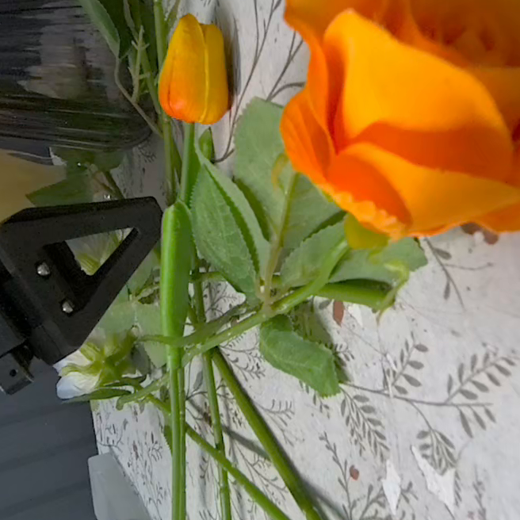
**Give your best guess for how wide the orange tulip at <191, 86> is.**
29 mm

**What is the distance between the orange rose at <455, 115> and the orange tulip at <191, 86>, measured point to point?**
178 mm

